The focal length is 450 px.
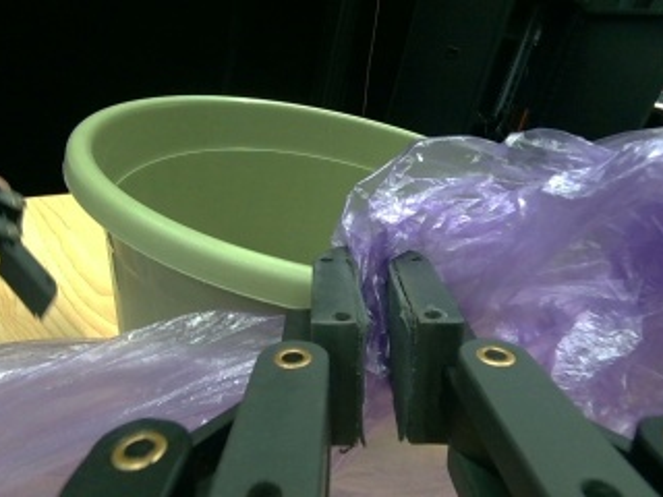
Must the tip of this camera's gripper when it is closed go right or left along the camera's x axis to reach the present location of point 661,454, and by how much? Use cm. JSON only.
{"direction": "right", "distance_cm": 3.0}

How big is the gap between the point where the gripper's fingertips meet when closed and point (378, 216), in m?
0.016

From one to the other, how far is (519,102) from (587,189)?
2.077 metres

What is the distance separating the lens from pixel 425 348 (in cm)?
7.4

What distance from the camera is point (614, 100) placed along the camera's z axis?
1499 mm

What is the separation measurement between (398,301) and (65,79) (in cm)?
139.5

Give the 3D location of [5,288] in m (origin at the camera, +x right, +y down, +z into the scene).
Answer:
(-0.274, 0.034, 0.374)

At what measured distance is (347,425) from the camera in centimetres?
7.7

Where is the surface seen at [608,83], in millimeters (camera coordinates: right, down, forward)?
(940, -560, 1526)

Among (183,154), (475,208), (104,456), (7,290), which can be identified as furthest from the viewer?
(7,290)

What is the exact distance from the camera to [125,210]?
0.459 ft

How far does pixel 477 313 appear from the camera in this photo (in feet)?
0.323

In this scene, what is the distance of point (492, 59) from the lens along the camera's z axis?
1.418 meters

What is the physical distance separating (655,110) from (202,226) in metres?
1.710

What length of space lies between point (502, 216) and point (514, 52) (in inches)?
81.89

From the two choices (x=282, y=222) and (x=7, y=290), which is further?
(x=7, y=290)

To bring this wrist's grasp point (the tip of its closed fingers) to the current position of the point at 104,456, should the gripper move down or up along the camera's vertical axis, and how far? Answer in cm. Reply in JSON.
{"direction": "down", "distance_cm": 1.8}

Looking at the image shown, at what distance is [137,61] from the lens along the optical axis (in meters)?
1.263

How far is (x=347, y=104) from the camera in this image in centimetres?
159.6

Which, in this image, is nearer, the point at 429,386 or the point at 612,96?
the point at 429,386

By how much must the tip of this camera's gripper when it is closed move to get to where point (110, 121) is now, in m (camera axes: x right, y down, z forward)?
(-0.111, -0.066, 0.096)

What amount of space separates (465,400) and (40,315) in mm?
249

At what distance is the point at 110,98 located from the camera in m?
1.273

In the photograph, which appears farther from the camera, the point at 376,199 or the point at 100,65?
the point at 100,65

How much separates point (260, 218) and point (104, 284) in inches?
7.36

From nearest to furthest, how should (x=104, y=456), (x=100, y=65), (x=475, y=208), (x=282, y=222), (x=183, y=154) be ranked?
1. (x=104, y=456)
2. (x=475, y=208)
3. (x=183, y=154)
4. (x=282, y=222)
5. (x=100, y=65)

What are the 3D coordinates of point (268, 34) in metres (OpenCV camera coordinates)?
(-0.201, -0.682, 1.425)
